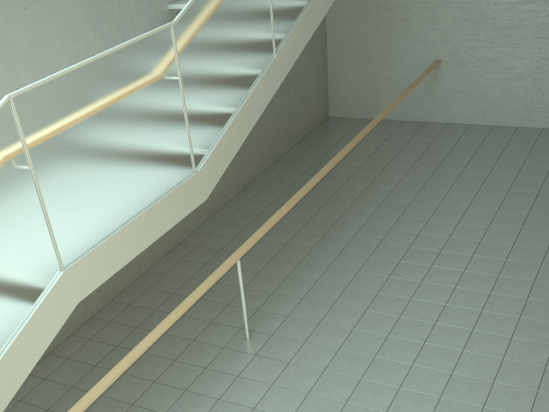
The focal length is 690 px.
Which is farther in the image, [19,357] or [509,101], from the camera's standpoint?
[509,101]

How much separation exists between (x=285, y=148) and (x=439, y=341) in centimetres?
494

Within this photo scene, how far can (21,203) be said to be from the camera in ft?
12.4

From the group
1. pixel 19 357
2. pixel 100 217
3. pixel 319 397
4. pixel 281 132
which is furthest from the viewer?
pixel 281 132

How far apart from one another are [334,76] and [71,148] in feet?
24.8

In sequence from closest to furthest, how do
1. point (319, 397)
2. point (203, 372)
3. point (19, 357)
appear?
point (19, 357) → point (319, 397) → point (203, 372)

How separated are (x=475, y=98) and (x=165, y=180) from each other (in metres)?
6.61

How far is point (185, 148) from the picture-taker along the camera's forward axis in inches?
204

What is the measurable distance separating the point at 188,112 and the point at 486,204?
429 centimetres

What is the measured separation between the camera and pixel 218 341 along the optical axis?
242 inches

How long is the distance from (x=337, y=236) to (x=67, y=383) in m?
3.43

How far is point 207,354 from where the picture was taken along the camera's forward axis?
597 cm

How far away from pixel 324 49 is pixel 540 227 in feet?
15.6

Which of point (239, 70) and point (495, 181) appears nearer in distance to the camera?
point (239, 70)

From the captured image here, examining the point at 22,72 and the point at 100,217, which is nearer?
the point at 100,217

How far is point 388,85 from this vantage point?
35.8ft

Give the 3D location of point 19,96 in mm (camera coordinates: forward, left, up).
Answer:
(3753, 1320, 551)

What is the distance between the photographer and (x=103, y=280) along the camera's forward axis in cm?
441

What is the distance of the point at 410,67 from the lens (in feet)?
35.0

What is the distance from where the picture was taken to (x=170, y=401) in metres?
5.40

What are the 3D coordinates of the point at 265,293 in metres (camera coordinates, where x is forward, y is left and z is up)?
(6.82, 0.08, -0.86)

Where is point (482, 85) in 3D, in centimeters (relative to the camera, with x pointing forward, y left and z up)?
(1032, -282, 156)

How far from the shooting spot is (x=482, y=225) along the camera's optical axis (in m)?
7.73
